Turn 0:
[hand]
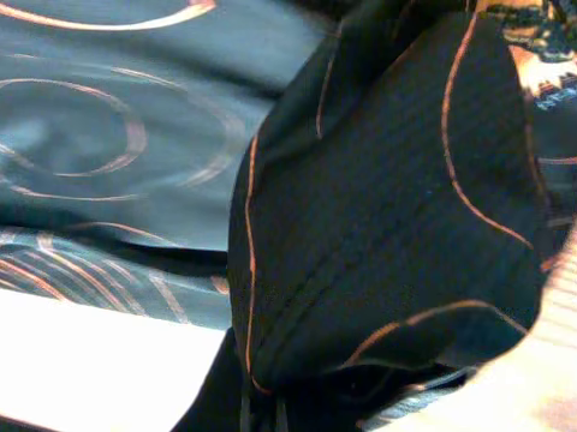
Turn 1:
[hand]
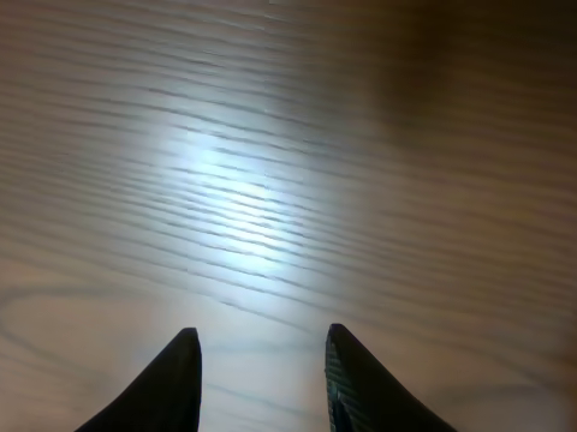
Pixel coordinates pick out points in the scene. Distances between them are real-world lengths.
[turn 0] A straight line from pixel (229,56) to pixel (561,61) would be ten centimetres long.
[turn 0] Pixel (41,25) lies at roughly thirteen centimetres from the camera.
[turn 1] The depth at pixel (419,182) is thirteen centimetres.
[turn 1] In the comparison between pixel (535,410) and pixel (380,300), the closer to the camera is pixel (380,300).
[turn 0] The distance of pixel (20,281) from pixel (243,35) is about seventeen centimetres.
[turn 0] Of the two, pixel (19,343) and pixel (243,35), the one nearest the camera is pixel (243,35).
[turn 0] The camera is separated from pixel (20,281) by twenty centimetres.
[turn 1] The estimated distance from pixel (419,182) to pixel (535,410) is thirteen centimetres.
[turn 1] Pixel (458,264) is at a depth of fifteen centimetres.
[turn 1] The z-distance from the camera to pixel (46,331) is twenty centimetres.
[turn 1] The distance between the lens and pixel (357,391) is seven centimetres.
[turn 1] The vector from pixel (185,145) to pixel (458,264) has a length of eleven centimetres.
